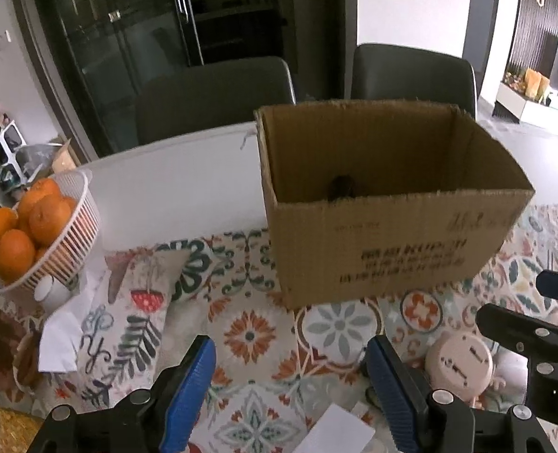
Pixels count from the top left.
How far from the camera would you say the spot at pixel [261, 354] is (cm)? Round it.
~26 cm
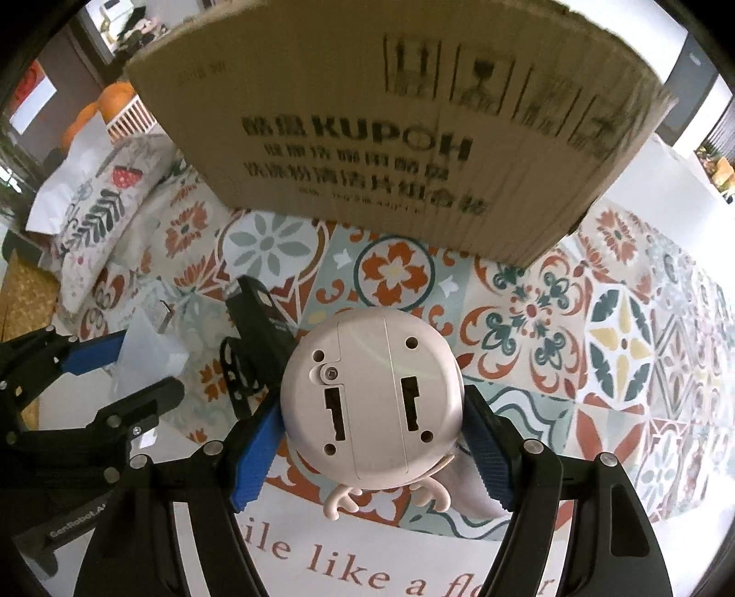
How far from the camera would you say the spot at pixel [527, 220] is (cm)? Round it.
~12 cm
